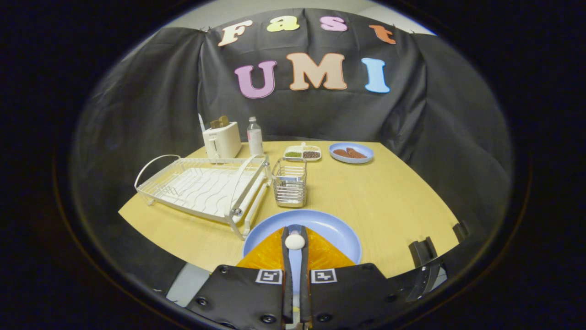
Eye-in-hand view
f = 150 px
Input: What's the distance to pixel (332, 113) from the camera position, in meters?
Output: 0.796 m.
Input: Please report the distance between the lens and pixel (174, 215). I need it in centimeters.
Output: 32.4 cm.
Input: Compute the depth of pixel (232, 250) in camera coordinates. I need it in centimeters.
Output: 25.0 cm.
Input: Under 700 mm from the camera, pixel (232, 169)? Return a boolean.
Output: True
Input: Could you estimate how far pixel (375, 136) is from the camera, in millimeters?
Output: 799 mm.
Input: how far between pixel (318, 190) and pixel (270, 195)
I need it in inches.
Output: 5.5 in.
